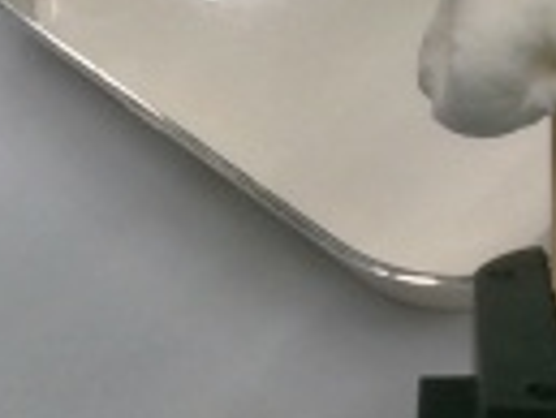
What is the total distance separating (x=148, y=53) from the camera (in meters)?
0.208

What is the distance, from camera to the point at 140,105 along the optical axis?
175 mm

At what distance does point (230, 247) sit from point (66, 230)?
0.031 metres

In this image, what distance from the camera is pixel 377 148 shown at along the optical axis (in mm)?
185

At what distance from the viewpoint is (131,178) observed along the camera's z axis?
18.9 centimetres

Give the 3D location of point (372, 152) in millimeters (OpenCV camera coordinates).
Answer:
(19, -11, 184)

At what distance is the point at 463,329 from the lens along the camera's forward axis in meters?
0.159

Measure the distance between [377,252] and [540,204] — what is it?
3.3 cm

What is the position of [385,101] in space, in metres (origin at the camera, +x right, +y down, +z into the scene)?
(0.023, -0.022, 0.193)

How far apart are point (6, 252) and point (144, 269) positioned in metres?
0.026

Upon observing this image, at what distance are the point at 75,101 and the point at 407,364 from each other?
9.2cm

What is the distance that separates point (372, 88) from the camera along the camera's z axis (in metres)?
0.195

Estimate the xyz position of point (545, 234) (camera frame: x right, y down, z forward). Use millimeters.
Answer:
(49, 5, 168)

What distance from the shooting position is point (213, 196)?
0.606 ft

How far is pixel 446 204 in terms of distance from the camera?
174 millimetres

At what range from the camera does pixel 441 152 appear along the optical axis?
7.19 inches

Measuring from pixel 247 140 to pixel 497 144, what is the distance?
1.94 inches
